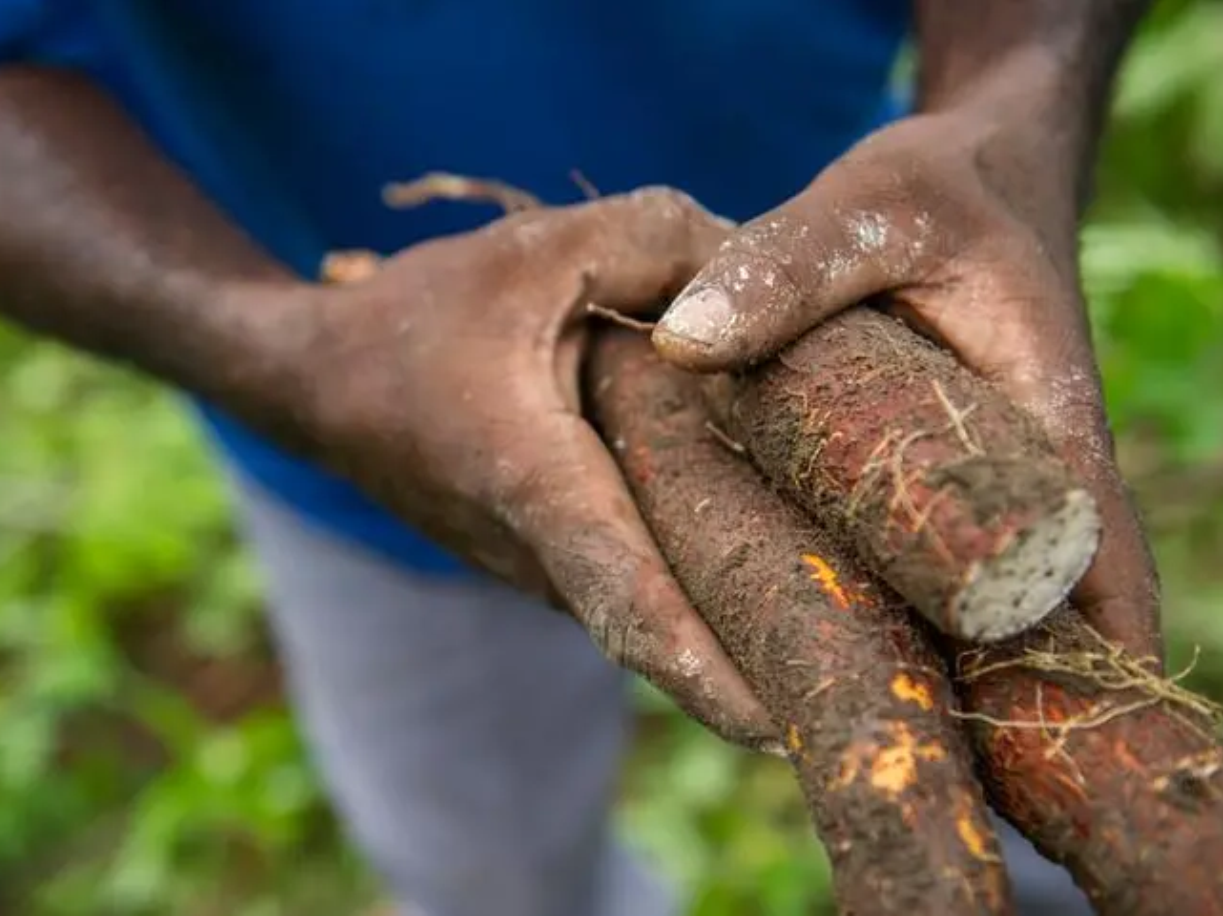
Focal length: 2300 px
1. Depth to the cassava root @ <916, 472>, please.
60.3 centimetres
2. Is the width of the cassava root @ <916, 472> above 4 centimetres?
yes
